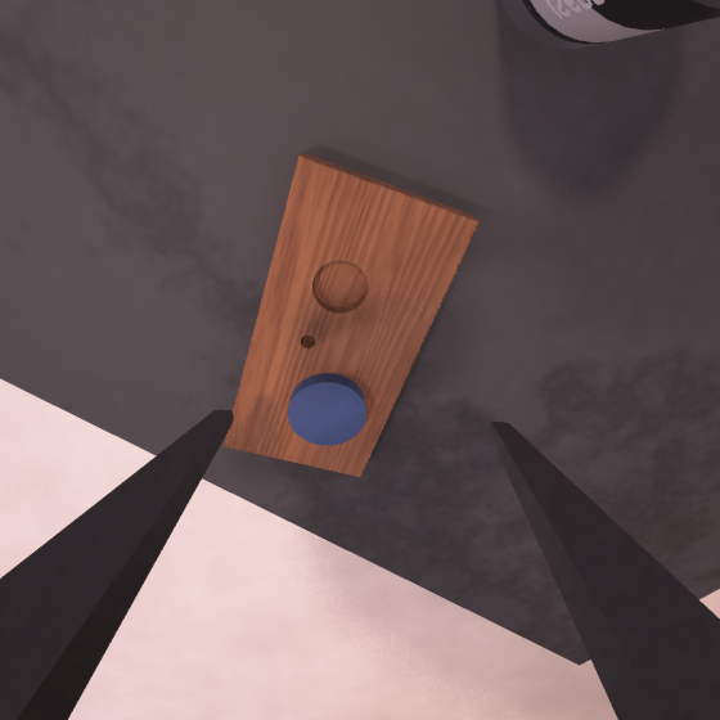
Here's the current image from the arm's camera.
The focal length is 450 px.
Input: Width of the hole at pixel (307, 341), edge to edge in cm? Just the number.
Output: 0.6
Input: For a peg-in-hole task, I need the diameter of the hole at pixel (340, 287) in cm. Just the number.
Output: 2.1
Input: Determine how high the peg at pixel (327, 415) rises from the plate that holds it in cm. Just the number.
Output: 0.7
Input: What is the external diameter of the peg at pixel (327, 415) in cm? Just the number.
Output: 3.2
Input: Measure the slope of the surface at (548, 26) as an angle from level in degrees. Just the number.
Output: 89
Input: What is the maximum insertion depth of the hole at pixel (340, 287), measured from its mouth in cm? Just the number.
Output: 0.6
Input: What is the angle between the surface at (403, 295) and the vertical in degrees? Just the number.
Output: 90
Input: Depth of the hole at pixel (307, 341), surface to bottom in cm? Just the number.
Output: 0.4
